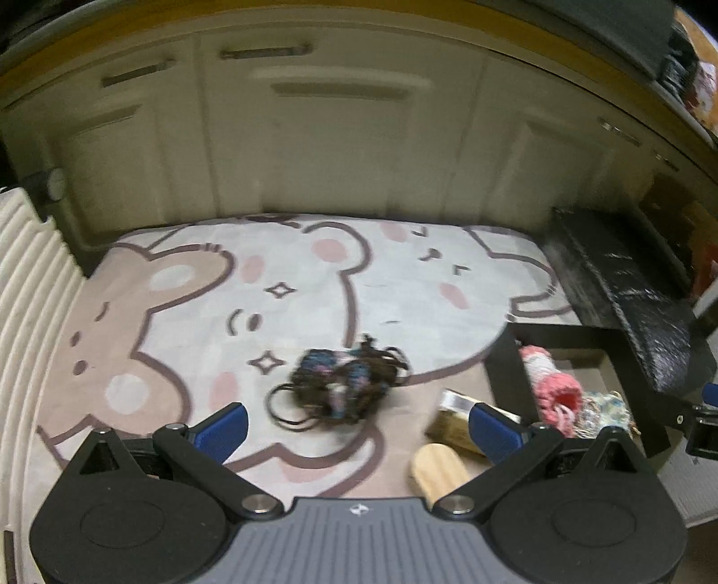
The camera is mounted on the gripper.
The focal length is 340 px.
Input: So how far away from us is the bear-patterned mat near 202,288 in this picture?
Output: 36.7 centimeters
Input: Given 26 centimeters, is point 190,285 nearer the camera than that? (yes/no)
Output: No
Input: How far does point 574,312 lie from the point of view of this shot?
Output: 44.2 centimeters
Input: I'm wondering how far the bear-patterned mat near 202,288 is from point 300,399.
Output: 19.4 centimeters
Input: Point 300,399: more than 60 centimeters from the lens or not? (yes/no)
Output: No
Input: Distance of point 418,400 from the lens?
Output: 31.9 centimeters
